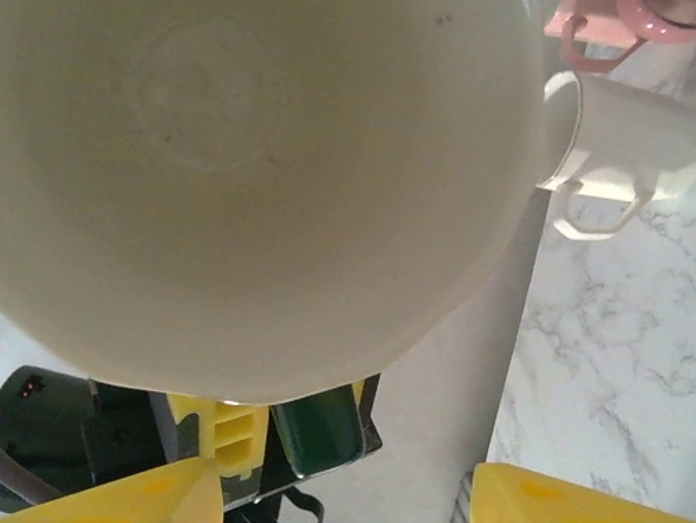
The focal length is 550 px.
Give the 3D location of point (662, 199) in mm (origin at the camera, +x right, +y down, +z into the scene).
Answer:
(249, -49, 432)

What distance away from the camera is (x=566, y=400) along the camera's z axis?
0.516m

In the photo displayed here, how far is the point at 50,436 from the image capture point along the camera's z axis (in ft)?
0.750

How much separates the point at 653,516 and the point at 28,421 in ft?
0.787

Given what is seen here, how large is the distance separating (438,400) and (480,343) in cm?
9.1

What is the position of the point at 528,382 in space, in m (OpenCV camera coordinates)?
(0.197, 0.132, 0.593)

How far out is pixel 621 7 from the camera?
335mm

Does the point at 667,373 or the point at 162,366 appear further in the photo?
the point at 667,373

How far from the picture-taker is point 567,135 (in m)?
0.388

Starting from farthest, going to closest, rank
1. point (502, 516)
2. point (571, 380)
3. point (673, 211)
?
point (571, 380) > point (673, 211) > point (502, 516)

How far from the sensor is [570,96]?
380 mm

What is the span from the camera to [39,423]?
0.229 m

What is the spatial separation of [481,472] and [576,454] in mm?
459

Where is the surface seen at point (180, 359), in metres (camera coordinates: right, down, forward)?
(-0.025, 0.015, 0.081)

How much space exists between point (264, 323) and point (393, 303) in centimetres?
2.2

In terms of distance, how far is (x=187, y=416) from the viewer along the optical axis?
0.127 m

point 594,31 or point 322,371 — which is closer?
point 322,371

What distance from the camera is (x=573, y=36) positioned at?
42.9 cm

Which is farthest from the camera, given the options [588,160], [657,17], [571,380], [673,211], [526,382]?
[526,382]

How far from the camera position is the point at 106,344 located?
76 millimetres

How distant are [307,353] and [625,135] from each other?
35.5 cm

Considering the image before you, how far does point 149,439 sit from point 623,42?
45.5 centimetres

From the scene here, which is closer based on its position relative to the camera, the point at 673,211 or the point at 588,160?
the point at 588,160
